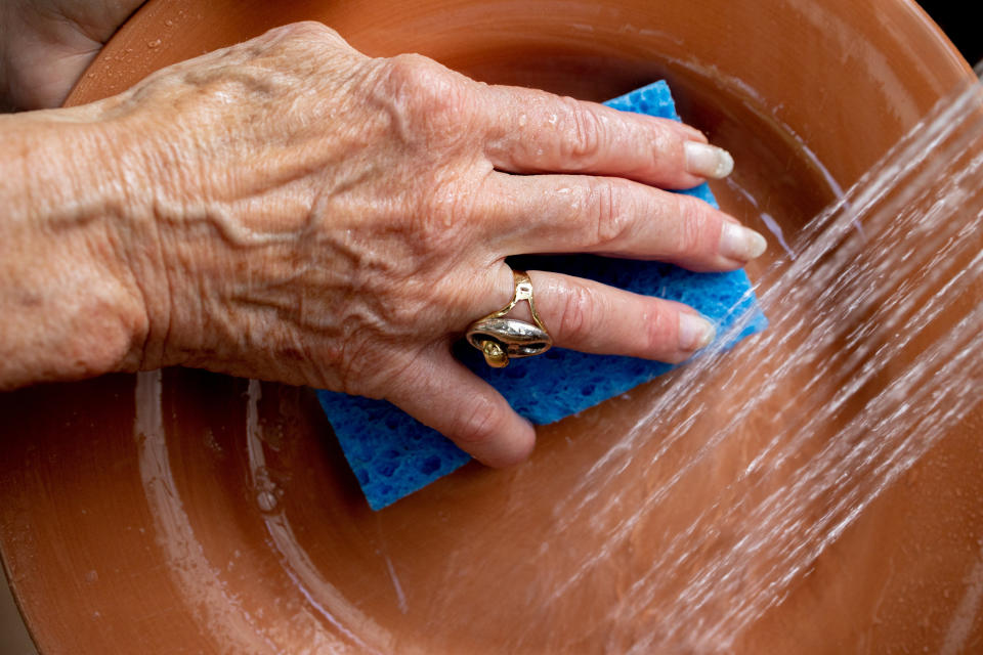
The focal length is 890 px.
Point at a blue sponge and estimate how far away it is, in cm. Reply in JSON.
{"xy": [542, 377], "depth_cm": 23.2}
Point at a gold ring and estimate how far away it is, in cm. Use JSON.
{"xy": [510, 330], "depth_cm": 20.9}
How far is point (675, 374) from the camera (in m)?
0.24
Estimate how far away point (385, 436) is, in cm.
23.4
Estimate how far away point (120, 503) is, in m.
0.22
